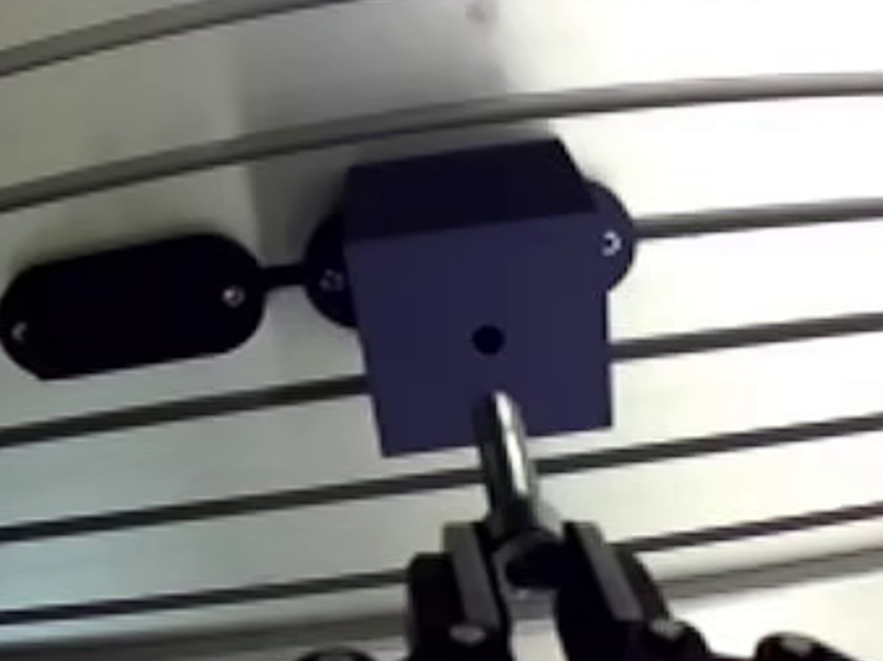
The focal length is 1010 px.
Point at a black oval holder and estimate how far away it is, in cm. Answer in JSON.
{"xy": [124, 312], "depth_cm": 35.4}
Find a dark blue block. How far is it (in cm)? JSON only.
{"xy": [476, 262], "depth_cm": 27.9}
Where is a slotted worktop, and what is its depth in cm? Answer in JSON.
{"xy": [860, 124], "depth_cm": 31.4}
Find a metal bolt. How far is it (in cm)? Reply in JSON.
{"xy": [505, 461], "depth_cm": 18.7}
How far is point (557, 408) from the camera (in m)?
0.306
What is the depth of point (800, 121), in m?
0.315
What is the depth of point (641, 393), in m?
0.384
